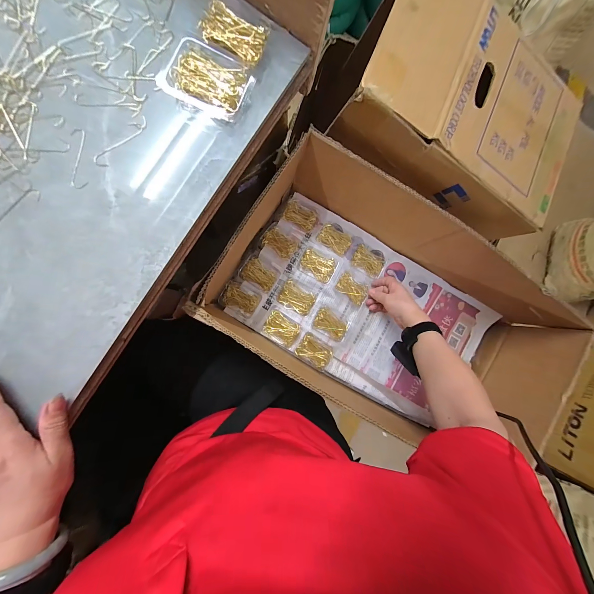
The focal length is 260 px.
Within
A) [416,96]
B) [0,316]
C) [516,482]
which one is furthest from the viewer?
[416,96]

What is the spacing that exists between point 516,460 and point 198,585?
302mm

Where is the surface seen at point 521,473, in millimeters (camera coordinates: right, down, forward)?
(210, 165, 241)

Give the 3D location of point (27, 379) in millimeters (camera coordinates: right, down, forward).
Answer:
(-274, 84, 262)

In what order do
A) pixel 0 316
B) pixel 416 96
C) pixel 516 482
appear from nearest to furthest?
1. pixel 516 482
2. pixel 0 316
3. pixel 416 96

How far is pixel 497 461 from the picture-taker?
10.00 inches

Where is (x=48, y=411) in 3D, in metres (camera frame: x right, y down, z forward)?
(-0.238, 0.110, 0.247)

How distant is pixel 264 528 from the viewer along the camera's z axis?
18.8cm

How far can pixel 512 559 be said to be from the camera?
158 millimetres

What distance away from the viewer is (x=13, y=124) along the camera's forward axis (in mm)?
266

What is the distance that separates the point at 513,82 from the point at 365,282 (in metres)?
0.463

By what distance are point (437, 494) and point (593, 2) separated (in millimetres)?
1273

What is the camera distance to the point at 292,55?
0.316 metres

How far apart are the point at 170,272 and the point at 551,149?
2.485 ft

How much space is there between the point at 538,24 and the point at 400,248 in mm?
811

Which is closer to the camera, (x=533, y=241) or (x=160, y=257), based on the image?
(x=160, y=257)

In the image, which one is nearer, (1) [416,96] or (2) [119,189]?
(2) [119,189]

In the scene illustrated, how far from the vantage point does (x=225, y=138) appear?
300 millimetres

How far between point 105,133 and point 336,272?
43.0 cm

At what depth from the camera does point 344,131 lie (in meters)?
0.476

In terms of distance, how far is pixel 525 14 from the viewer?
74.3 centimetres

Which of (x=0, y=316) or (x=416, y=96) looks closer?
(x=0, y=316)

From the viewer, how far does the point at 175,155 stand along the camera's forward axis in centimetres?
29.2
